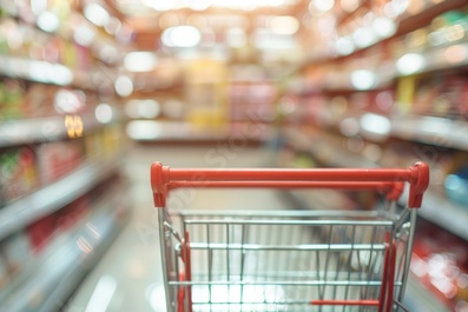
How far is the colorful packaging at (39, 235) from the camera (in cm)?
227.4
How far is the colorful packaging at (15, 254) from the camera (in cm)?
193.6
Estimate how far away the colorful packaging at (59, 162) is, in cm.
250.4
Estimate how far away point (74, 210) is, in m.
2.743
